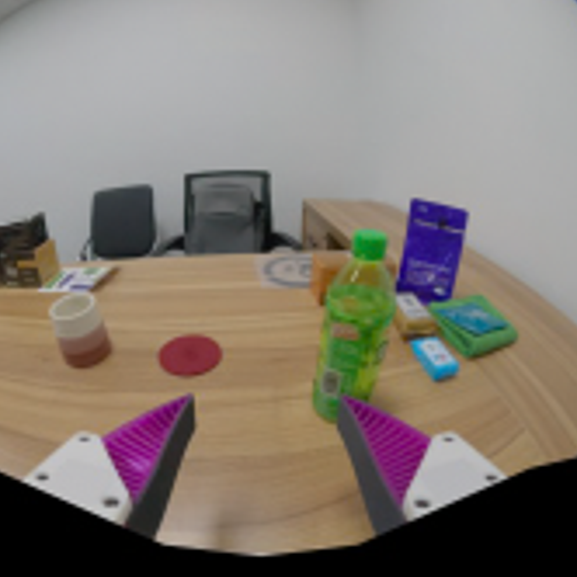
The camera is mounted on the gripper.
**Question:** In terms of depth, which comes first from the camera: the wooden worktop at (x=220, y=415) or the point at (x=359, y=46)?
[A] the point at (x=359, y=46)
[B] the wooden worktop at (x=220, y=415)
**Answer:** [B]

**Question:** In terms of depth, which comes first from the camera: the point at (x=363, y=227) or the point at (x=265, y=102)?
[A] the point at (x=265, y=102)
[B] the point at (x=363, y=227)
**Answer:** [B]

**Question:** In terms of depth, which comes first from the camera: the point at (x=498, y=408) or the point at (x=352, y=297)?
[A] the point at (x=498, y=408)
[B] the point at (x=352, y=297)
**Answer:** [B]

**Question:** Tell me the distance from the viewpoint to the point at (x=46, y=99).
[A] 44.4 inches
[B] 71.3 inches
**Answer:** [A]

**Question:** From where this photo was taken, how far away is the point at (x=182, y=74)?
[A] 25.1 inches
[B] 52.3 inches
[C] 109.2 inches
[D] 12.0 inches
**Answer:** [B]

